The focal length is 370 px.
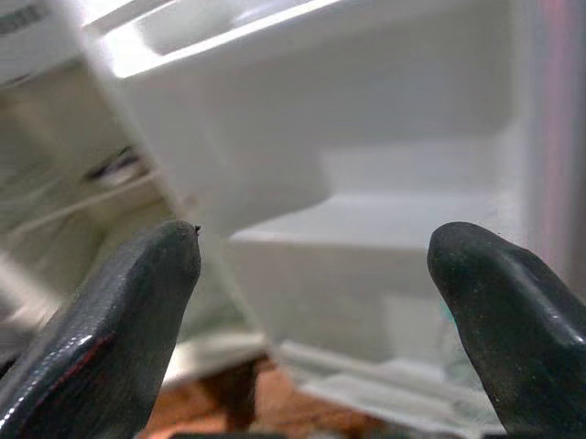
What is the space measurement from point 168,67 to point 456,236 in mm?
339

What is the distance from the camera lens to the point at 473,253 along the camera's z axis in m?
0.08

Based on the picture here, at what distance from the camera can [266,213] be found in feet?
1.54

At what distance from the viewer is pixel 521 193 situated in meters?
0.28

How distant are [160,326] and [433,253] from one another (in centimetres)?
6.8

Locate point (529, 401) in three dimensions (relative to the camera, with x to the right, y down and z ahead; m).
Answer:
(0.043, 0.033, 0.067)

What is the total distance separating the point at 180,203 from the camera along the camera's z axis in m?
0.44

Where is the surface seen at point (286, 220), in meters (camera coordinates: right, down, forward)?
(-0.009, 0.001, 0.444)

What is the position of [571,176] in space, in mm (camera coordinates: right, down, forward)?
(201, -31, 265)

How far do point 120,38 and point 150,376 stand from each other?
364 mm

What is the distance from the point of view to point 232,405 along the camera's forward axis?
0.94 meters

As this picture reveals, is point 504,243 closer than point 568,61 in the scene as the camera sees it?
Yes

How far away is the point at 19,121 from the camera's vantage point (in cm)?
81.8

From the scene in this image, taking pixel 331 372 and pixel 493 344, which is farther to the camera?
pixel 331 372

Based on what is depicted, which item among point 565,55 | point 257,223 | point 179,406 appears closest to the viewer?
point 565,55

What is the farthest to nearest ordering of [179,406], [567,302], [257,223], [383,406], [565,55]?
[179,406] > [383,406] > [257,223] > [565,55] > [567,302]

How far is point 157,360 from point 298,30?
0.26m

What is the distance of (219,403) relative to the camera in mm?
920

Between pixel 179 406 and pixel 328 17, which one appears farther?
pixel 179 406

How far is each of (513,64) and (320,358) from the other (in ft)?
1.55

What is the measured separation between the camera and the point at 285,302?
555 millimetres

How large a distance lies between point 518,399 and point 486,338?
12mm

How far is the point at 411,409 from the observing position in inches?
21.33
